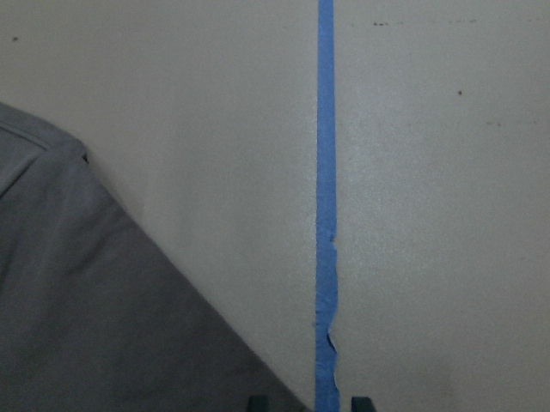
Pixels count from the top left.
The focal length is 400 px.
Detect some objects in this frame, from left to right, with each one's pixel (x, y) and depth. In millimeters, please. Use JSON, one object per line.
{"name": "dark gray cloth", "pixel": [94, 317], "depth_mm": 186}
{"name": "blue tape strip", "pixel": [326, 393], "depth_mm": 165}

